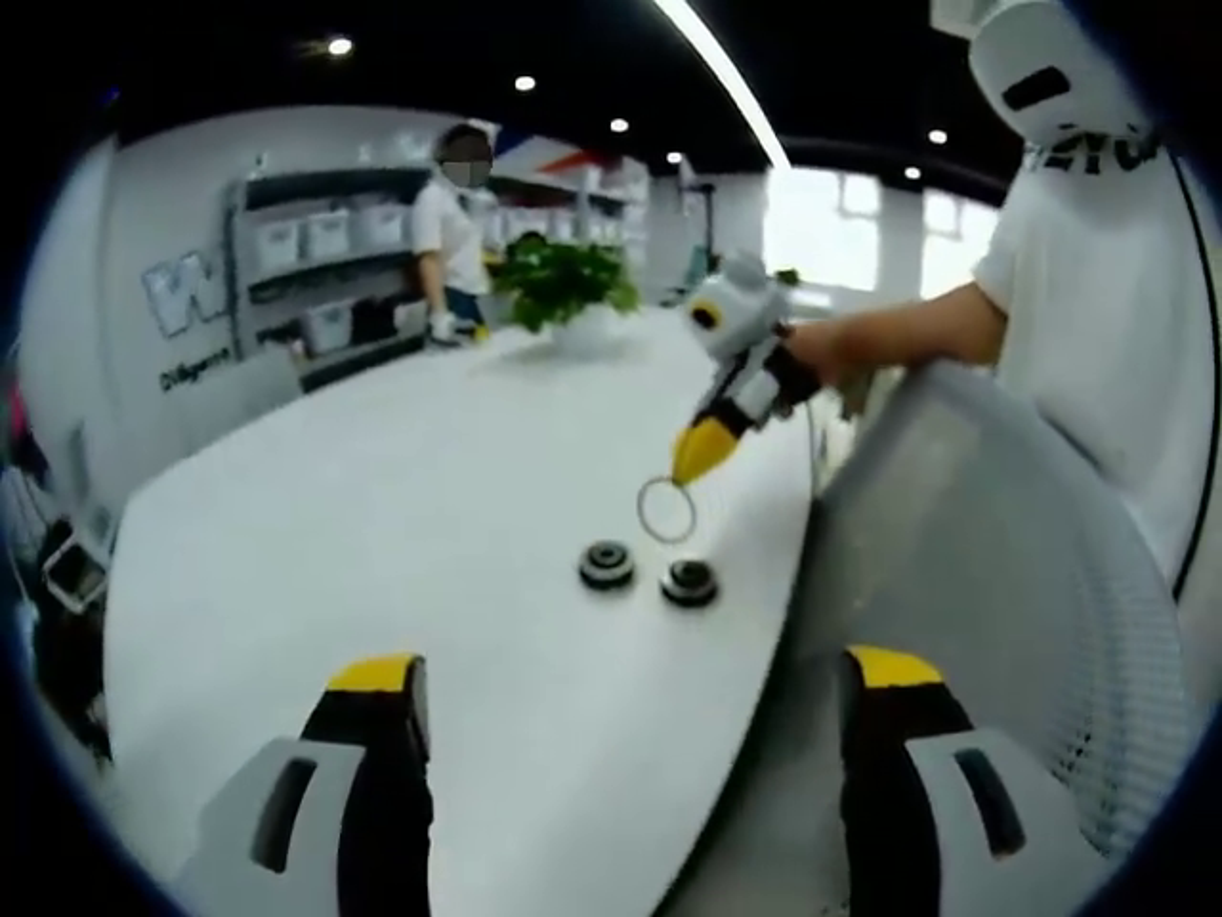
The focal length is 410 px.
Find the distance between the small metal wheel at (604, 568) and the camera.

29 cm

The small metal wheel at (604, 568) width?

4 cm

